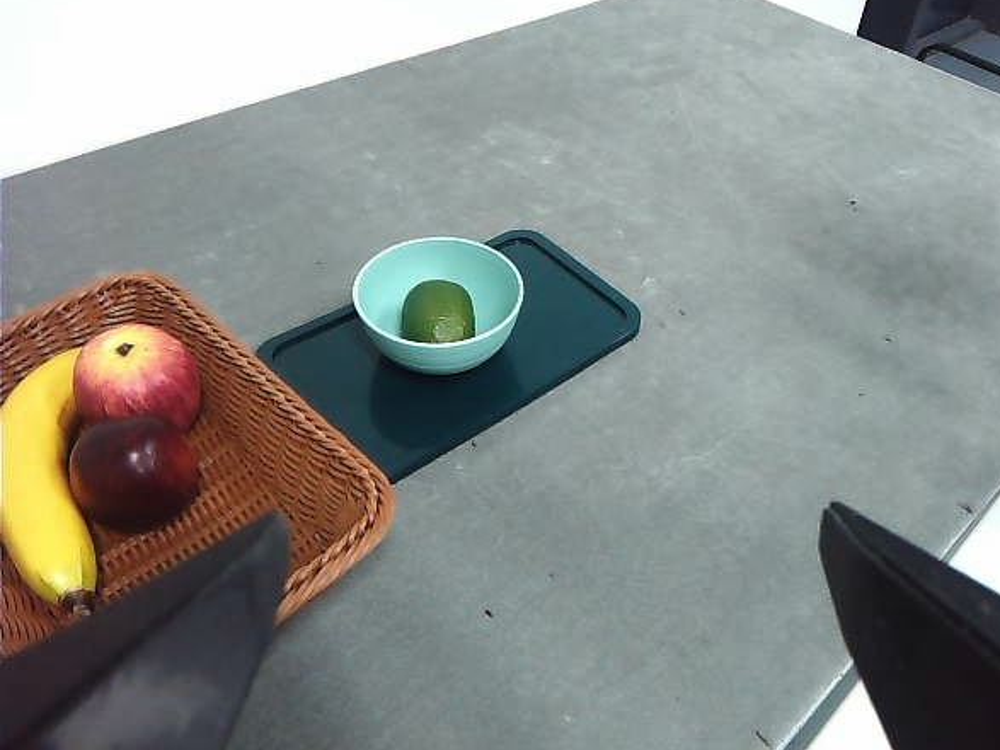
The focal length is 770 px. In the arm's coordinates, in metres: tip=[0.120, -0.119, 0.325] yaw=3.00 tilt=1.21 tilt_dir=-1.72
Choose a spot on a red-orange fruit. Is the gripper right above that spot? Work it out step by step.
Red-orange fruit: at (137, 374)
Going straight down, the gripper lands: below the picture
Gap right in the picture ≈ -0.242 m
Gap up in the picture ≈ 0.258 m
Picture right, in the arm's axes = (cos(yaw), sin(yaw)) = (cos(3.00), sin(3.00)) = (-0.990, 0.141)
Picture up, in the arm's axes = (-sin(yaw), cos(yaw)) = (-0.141, -0.990)
Move = gap right * picture right + gap up * picture up = -0.242 * (-0.990, 0.141) + 0.258 * (-0.141, -0.990) = (0.203, -0.290) m
New position = tip + move = (0.120, -0.119) + (0.203, -0.290) = (0.323, -0.409) m
Distance to move = sqrt(0.203^2 + (-0.290)^2) = 0.354 m
Lined up (within 0.02 m)? 0.354 >= 0.02, so no
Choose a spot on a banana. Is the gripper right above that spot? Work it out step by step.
Banana: at (36, 481)
Going straight down, the gripper lands: below the picture
Gap right in the picture ≈ -0.282 m
Gap up in the picture ≈ 0.199 m
Picture right, in the arm's axes = (cos(yaw), sin(yaw)) = (cos(3.00), sin(3.00)) = (-0.990, 0.141)
Picture up, in the arm's axes = (-sin(yaw), cos(yaw)) = (-0.141, -0.990)
Move = gap right * picture right + gap up * picture up = -0.282 * (-0.990, 0.141) + 0.199 * (-0.141, -0.990) = (0.251, -0.237) m
New position = tip + move = (0.120, -0.119) + (0.251, -0.237) = (0.371, -0.356) m
Distance to move = sqrt(0.251^2 + (-0.237)^2) = 0.345 m
Lined up (within 0.02 m)? 0.345 >= 0.02, so no
